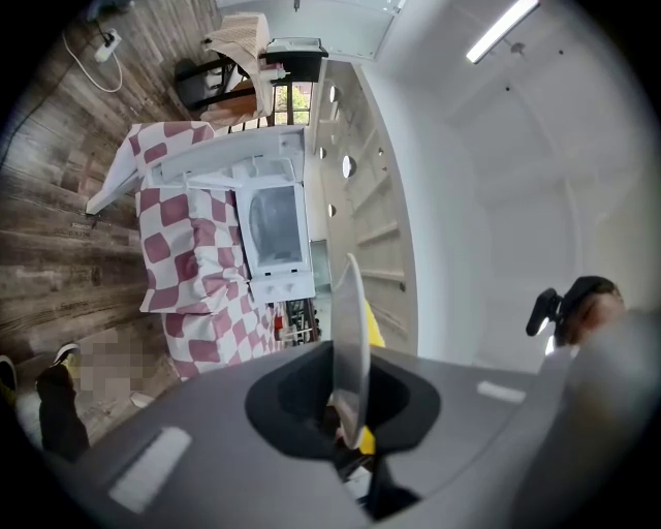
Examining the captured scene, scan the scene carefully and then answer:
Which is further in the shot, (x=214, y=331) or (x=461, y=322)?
(x=461, y=322)

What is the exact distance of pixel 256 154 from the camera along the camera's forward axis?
0.163 m

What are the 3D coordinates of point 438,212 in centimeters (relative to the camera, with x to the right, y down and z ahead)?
(126.0, -61.9, 159.0)

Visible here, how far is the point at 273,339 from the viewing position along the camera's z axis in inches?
29.04

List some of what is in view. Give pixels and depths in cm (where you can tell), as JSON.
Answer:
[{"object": "corn", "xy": [373, 334]}, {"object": "plate", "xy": [351, 340], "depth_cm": 8.7}]

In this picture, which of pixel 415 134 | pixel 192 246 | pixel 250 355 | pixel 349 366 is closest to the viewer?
pixel 349 366

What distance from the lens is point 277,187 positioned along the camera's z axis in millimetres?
502

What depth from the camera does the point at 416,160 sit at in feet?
5.068

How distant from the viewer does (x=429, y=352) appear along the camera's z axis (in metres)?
1.680

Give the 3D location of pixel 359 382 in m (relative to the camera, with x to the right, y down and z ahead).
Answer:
(0.016, 0.067, 0.074)

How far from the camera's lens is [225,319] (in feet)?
1.166

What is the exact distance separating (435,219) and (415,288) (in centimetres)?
84.2

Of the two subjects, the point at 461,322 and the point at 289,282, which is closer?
the point at 289,282

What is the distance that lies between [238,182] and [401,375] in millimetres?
526

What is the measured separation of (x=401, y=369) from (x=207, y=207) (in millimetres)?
481

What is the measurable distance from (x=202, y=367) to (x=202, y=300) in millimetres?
189

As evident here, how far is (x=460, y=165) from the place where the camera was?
1.608 meters

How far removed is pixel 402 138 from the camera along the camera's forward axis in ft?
4.980
